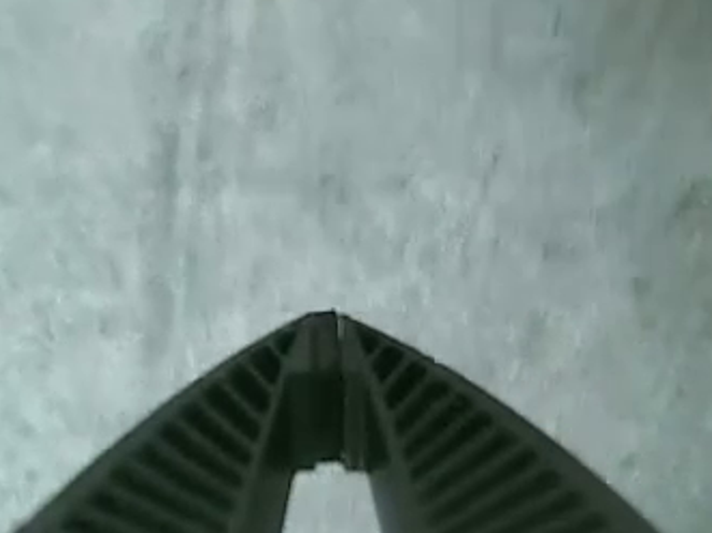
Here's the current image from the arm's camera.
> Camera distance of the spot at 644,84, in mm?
approximately 241 millimetres
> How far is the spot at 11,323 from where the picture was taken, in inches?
approximately 10.4 inches
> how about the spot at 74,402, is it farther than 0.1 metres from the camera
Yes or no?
yes
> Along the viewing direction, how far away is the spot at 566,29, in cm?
approximately 23.8 centimetres
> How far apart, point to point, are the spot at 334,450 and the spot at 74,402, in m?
approximately 0.161 metres
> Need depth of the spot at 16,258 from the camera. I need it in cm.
approximately 26.1 centimetres
